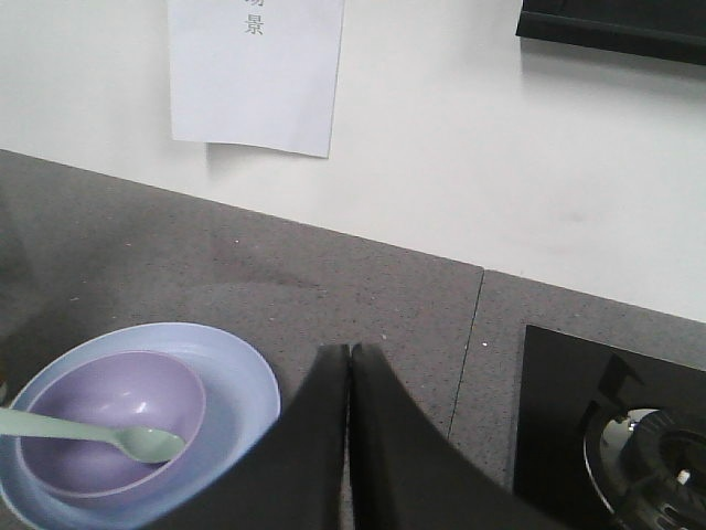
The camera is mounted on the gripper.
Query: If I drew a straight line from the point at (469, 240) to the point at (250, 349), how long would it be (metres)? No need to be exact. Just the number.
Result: 0.32
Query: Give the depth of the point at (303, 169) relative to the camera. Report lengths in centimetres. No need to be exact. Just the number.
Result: 73
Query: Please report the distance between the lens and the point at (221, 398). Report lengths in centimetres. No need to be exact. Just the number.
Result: 50
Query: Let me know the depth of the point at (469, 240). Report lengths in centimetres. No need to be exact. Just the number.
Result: 70
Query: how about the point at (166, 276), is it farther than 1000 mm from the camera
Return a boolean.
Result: False
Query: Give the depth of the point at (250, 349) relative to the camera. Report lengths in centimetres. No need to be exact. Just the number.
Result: 52
